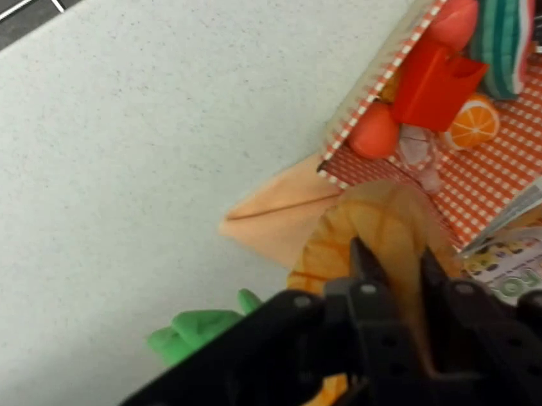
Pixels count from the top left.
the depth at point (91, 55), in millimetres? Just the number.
401
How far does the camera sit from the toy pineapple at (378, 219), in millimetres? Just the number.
161
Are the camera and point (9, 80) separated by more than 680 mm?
no
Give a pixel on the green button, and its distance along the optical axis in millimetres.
no green button visible
